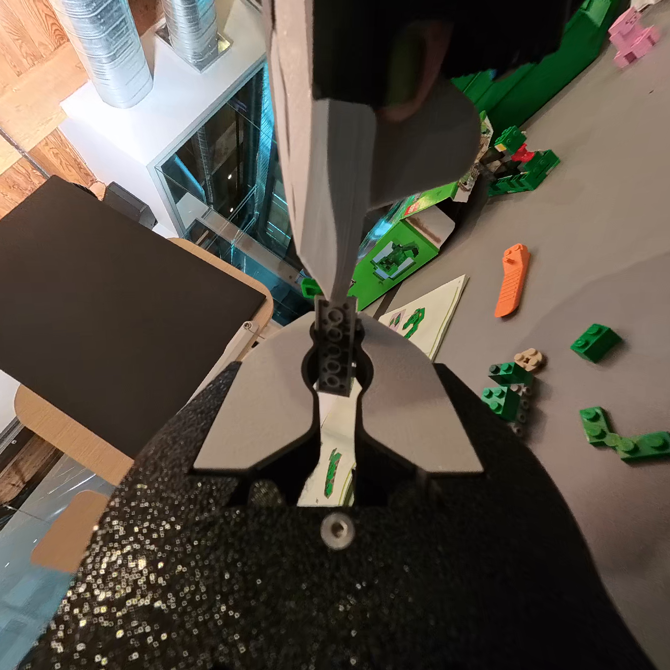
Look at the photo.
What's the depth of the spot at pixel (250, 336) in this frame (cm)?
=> approximately 42.1 centimeters
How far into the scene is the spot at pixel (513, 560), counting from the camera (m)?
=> approximately 0.046 meters
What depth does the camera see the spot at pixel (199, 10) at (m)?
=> approximately 2.314 meters
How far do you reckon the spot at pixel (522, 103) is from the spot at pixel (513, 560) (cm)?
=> approximately 57.8 centimeters
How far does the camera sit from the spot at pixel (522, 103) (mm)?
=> approximately 411 millimeters
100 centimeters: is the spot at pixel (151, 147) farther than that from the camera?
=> yes
